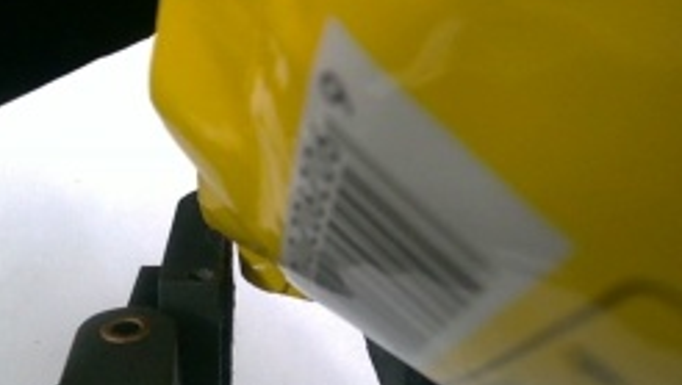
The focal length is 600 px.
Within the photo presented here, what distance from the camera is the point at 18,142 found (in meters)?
0.348

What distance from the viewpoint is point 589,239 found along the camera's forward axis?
0.157 ft

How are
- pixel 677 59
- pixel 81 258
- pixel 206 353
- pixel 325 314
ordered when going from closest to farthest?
pixel 677 59
pixel 206 353
pixel 325 314
pixel 81 258

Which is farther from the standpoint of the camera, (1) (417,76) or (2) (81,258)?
(2) (81,258)

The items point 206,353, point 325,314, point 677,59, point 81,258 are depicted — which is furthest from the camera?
point 81,258

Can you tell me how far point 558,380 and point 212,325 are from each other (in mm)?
44

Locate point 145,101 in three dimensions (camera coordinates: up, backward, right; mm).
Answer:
(57, -360, -121)

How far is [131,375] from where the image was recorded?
65mm

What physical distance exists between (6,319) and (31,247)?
0.043m

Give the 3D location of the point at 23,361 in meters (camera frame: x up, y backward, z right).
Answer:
(-0.073, -0.240, -0.137)

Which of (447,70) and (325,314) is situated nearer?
(447,70)

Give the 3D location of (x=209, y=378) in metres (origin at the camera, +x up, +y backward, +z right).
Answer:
(-0.026, -0.081, -0.018)

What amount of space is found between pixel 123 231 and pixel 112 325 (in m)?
0.228

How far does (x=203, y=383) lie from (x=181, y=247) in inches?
0.83

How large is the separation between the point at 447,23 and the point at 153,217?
0.265 meters

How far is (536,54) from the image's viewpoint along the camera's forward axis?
0.045m

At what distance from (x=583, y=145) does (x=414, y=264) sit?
0.020 m

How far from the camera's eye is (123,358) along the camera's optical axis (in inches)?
2.65

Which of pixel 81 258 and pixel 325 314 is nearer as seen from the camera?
pixel 325 314

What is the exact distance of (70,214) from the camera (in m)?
0.300

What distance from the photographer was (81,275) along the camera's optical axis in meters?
0.270

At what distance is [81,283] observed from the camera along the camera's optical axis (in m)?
0.267

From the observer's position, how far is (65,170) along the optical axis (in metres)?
0.325
